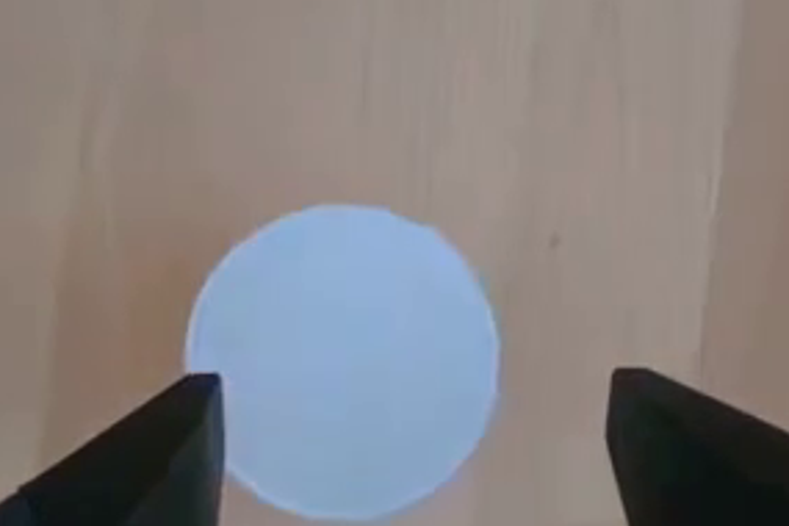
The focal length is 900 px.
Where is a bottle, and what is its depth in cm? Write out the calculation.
Position in the image: (344, 361)
Edge pixels: (292, 215), (404, 507)
Span in the image = √((404 − 292)² + (507 − 215)²) = 313 px
Actual span ≈ 4.3 cm
Depth = focal length × actual span / span in the image = 900 × 4.3 / 313 = 12.4 cm
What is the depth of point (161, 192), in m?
0.189
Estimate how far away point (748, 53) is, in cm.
20.3
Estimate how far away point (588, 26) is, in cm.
19.9
